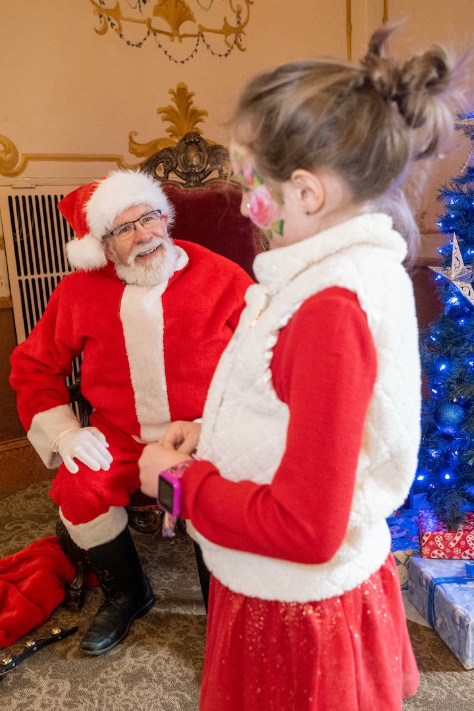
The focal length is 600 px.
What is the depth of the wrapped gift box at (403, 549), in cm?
212.1
